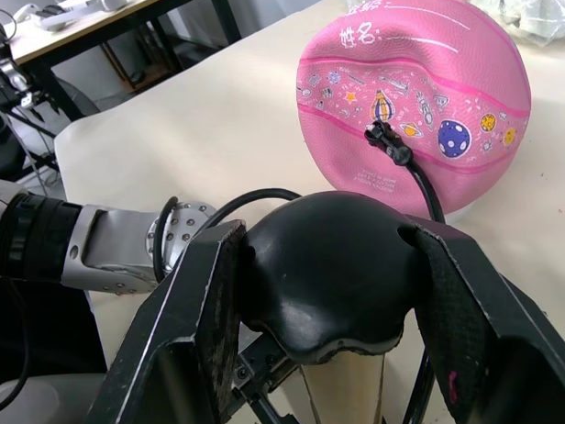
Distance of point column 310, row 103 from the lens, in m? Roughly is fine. Close to 0.29 m.
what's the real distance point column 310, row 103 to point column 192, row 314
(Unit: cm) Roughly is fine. Straight line: 25 cm.
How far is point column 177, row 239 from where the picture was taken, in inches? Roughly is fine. I'd say 10 in.
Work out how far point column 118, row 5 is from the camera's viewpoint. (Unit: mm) Maybe 1206 mm.
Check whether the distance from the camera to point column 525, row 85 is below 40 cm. yes
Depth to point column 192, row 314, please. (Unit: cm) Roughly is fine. About 6 cm.
